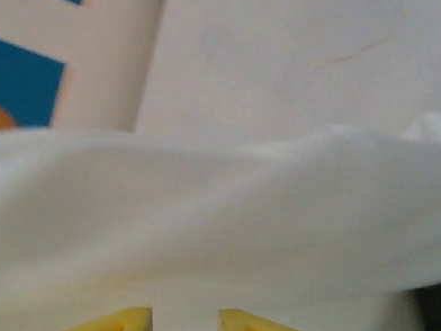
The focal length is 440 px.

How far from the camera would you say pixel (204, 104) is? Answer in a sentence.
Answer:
Relative to the camera, pixel (204, 104) sits at a depth of 60.0 centimeters.
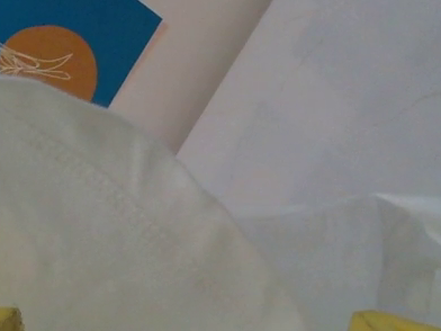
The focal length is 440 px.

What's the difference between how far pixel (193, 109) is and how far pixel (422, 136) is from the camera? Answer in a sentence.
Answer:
From the camera, pixel (193, 109) is more distant than pixel (422, 136) by 42.4 centimeters.
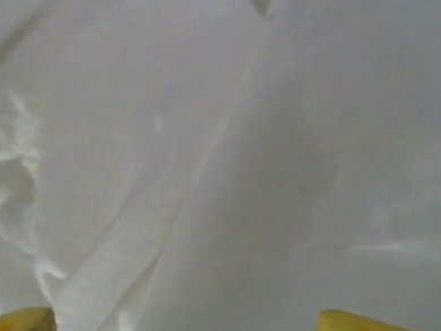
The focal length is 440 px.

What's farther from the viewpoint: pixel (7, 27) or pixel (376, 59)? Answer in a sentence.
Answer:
Between pixel (7, 27) and pixel (376, 59), the one lying at greater depth is pixel (7, 27).
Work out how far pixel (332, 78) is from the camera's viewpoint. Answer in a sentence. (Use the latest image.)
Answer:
The depth at pixel (332, 78) is 15.4 centimeters.
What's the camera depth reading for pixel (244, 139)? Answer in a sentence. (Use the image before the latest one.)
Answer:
The estimated depth of pixel (244, 139) from the camera is 60.0 centimeters.
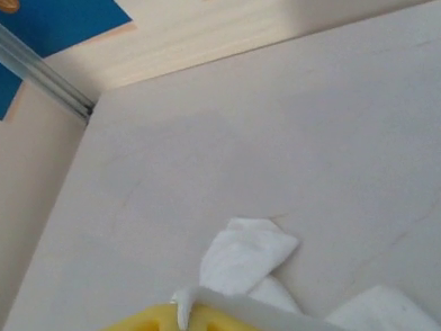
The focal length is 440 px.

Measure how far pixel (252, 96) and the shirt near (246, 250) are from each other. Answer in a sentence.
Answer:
A straight line from pixel (252, 96) to the shirt near (246, 250) would be 23.8 centimeters long.
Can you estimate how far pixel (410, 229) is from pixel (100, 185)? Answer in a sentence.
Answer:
Measured in 3D, the distance from pixel (100, 185) to pixel (410, 229) is 48.5 centimeters.
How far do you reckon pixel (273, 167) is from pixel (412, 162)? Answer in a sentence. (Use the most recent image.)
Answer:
The distance separating pixel (273, 167) and pixel (412, 162) is roughly 15.7 centimeters.
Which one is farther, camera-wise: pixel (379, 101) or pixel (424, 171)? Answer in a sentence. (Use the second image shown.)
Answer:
Of pixel (379, 101) and pixel (424, 171), the one with the larger depth is pixel (379, 101).
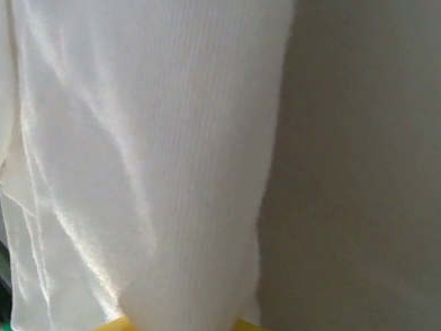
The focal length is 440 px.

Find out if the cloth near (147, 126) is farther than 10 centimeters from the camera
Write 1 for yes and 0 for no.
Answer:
0
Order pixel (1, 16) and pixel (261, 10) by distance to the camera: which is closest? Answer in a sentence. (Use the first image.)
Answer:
Looking at pixel (1, 16) and pixel (261, 10), the camera sits closer to pixel (261, 10).
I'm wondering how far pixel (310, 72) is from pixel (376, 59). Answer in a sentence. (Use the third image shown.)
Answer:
The actual distance between pixel (376, 59) and pixel (310, 72) is close to 2.2 centimeters.
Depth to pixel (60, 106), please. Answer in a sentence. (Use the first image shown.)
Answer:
The picture puts pixel (60, 106) at a depth of 74.5 centimeters.
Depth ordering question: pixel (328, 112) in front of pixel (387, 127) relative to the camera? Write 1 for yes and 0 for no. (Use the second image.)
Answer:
0
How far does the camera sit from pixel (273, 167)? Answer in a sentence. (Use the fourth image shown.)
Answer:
Measured from the camera, pixel (273, 167) is 55.4 centimeters away.
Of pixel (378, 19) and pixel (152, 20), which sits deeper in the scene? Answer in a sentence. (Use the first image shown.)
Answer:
Depth comparison of pixel (378, 19) and pixel (152, 20): the farther is pixel (152, 20).
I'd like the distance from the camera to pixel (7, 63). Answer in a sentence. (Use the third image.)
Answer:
The camera sees pixel (7, 63) at a depth of 23.2 centimeters.
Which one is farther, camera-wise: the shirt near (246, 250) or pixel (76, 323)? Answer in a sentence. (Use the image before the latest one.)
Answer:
For the shirt near (246, 250) versus pixel (76, 323), the deeper object is pixel (76, 323).
